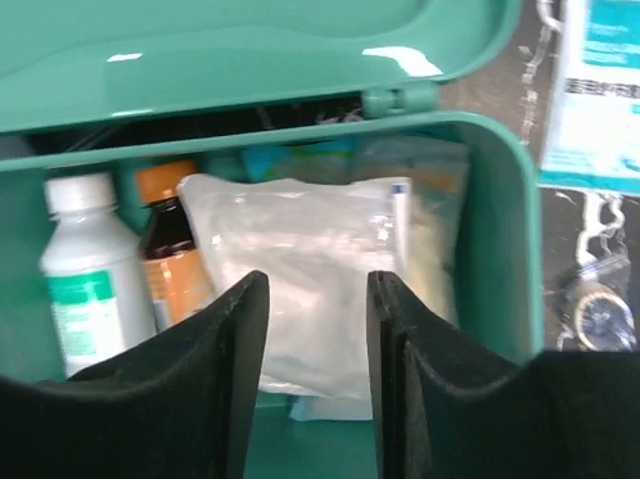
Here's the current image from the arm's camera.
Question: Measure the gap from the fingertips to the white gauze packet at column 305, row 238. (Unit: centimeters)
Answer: 5.9 cm

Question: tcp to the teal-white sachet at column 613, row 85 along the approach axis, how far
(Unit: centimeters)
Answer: 12.5 cm

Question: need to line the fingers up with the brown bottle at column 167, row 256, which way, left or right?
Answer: left

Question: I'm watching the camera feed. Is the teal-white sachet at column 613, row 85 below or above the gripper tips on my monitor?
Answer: above

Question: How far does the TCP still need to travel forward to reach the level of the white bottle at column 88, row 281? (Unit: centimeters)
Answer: 4.7 cm

